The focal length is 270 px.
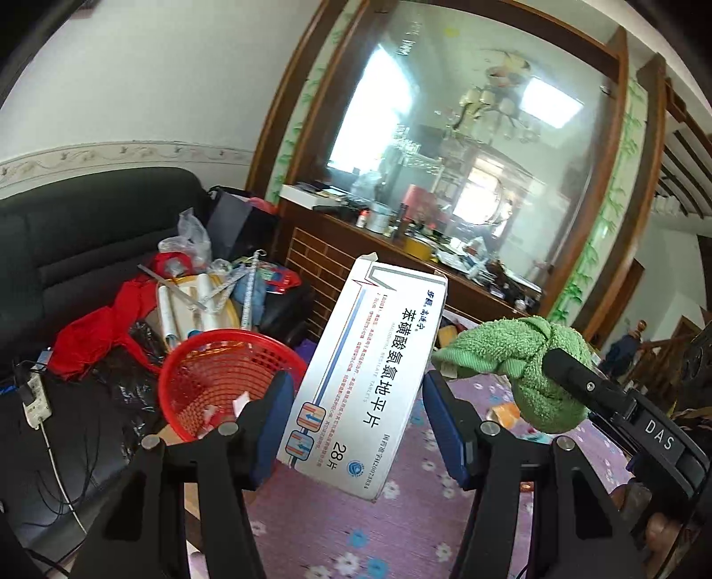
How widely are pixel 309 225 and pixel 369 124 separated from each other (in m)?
0.575

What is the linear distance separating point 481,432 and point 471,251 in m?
1.105

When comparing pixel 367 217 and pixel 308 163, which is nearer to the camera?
pixel 367 217

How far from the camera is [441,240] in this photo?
108.0cm

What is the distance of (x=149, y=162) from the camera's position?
0.821m

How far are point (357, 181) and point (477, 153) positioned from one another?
0.559 meters

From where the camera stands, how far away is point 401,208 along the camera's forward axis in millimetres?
1061

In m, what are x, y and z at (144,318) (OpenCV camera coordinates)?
(-0.656, 0.037, 0.668)

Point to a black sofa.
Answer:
[80,241]

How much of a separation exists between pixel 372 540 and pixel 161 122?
4.824 ft

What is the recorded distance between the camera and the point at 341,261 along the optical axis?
1.098 m

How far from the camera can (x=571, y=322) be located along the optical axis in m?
0.956

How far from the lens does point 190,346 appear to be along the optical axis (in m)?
0.310

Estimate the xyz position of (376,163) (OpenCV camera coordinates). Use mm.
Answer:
(99, -655, 1124)

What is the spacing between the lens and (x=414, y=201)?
1.098 metres

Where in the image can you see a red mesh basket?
(223, 383)

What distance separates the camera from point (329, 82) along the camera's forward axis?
0.904 metres

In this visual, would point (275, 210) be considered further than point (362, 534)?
Yes

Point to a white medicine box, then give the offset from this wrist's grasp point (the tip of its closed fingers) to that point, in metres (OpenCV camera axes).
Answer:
(365,379), offset (0.005, -0.003, -0.014)

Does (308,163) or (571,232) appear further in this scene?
(308,163)
